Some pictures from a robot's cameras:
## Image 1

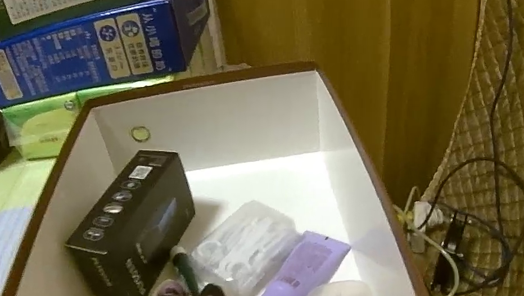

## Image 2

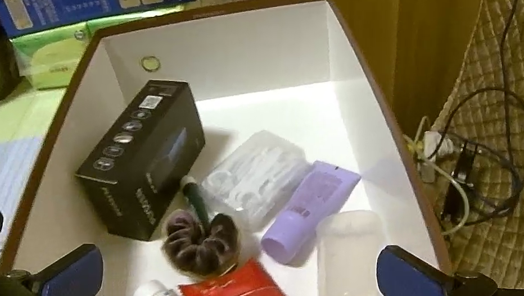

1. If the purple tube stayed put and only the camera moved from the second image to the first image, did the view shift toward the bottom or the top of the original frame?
the top
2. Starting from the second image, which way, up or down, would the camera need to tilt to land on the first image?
up
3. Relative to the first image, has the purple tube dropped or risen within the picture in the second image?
risen
